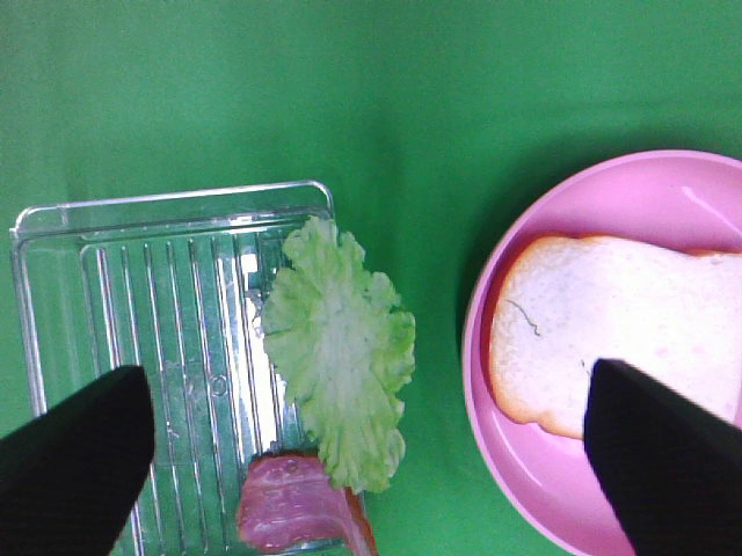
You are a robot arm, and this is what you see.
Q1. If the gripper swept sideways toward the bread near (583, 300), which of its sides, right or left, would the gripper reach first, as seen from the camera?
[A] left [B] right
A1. A

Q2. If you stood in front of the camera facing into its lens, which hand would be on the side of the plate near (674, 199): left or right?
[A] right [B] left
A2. B

